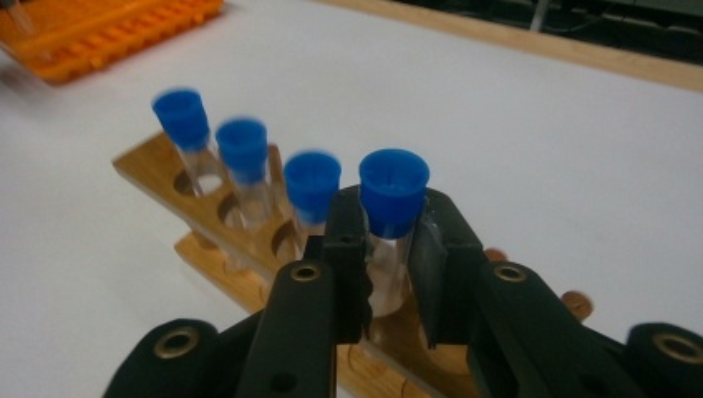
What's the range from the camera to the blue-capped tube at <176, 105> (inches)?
4.9
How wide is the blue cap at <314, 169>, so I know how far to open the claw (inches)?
0.4
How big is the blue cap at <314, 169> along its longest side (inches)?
0.7
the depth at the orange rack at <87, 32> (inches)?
14.7
